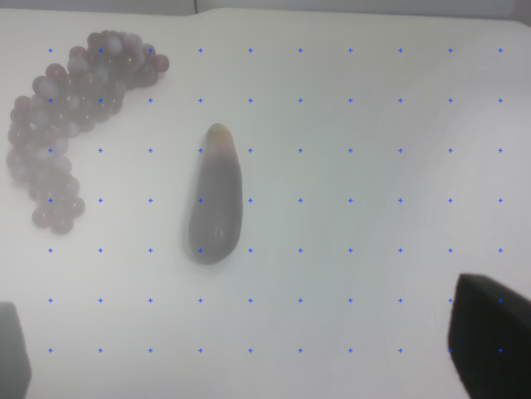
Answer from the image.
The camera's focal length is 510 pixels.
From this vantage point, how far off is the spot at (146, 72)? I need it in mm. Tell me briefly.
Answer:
Approximately 525 mm.
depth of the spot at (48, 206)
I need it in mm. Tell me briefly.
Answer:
Depth: 432 mm.
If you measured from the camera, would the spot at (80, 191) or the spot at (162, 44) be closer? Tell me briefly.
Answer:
That's the spot at (80, 191).
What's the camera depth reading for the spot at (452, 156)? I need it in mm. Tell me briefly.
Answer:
Looks like 504 mm.
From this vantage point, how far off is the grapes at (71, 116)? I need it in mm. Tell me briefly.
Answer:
Depth: 479 mm.
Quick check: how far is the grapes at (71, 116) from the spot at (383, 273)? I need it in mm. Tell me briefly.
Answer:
Estimated: 318 mm.
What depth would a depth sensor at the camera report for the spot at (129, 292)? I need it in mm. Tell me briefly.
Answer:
Looks like 409 mm.
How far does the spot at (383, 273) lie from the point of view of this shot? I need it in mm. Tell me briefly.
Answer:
426 mm or so.
